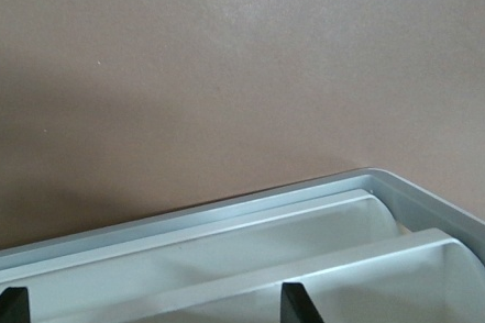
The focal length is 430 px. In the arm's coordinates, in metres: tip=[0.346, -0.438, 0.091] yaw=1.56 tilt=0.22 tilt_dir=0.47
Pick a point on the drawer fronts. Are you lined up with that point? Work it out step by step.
Drawer fronts: at (193, 305)
Where the gripper would land: (150, 191)
Offset right in the picture ≈ 0.013 m
Offset up in the picture ≈ -0.007 m
Picture right, in the arm's axes = (cos(yaw), sin(yaw)) = (cos(1.56), sin(1.56)) = (0.011, 1.000)
Picture up, in the arm's axes = (-sin(yaw), cos(yaw)) = (-1.000, 0.011)
Move = offset right × picture right + offset up × picture up = 0.013 × (0.011, 1.000) + (-0.007) × (-1.000, 0.011) = (0.007, 0.013) m
Target = tip + move = (0.346, -0.438) + (0.007, 0.013) = (0.353, -0.425) m
Distance to move = √(0.007² + 0.013²) = 0.015 m
Lined up (within 0.02 m)? 0.015 < 0.02, so yes
